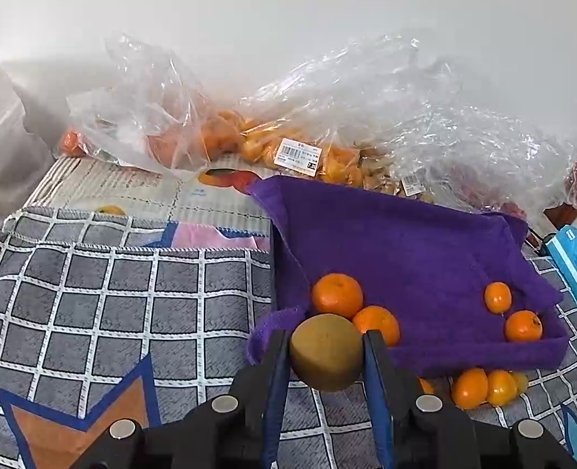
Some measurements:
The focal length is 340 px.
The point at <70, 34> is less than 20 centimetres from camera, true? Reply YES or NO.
NO.

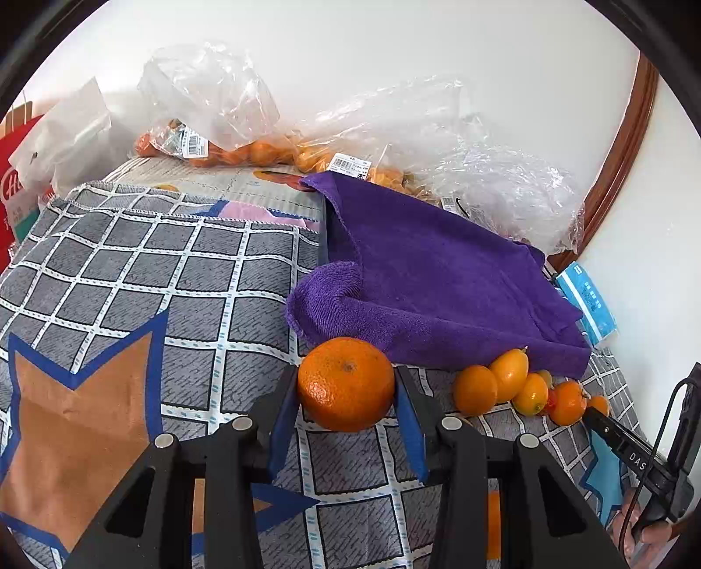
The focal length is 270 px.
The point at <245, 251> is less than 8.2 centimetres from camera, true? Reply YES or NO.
NO.

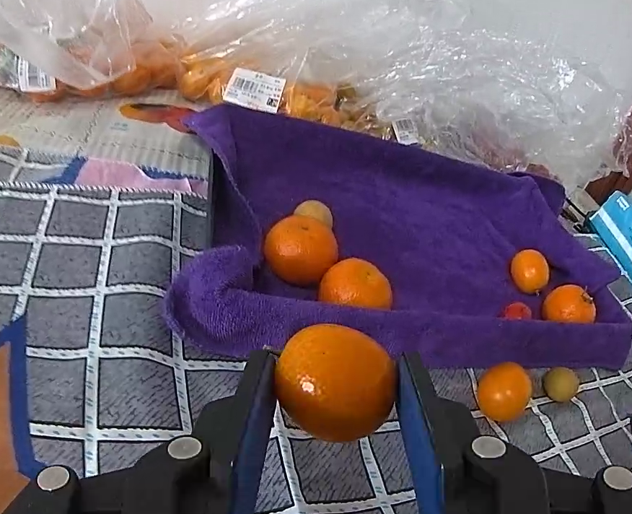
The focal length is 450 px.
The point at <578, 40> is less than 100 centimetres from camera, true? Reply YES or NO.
YES.

